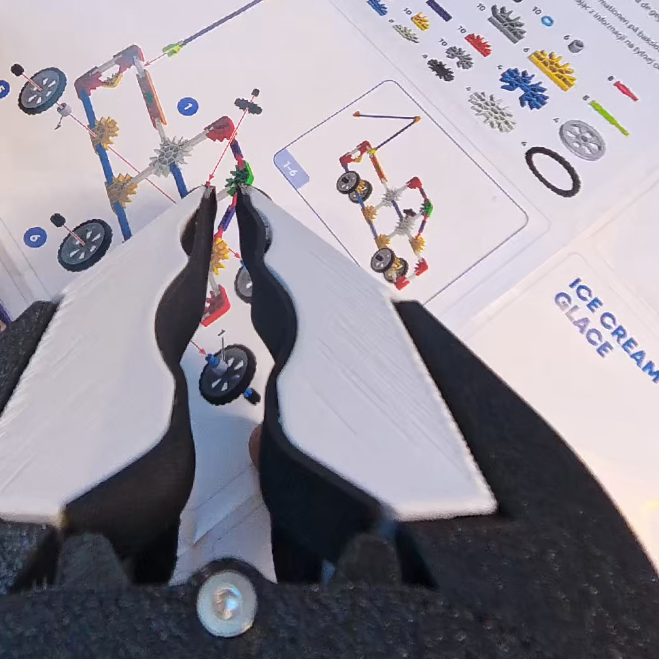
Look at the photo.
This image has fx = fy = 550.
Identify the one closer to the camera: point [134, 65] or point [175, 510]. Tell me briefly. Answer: Measured from the camera, the closer of point [134, 65] and point [175, 510] is point [175, 510].
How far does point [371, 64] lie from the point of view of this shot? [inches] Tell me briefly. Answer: The range from the camera to point [371, 64] is 7 inches.
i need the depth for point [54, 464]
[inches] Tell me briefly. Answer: The camera sees point [54, 464] at a depth of 3 inches.
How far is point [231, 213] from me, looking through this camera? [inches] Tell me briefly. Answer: The distance from the camera to point [231, 213] is 6 inches.
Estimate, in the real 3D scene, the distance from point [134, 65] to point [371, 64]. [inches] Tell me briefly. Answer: The direct distance between point [134, 65] and point [371, 64] works out to 3 inches.
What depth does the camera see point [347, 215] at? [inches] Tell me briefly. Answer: In camera coordinates, point [347, 215] has a depth of 7 inches.
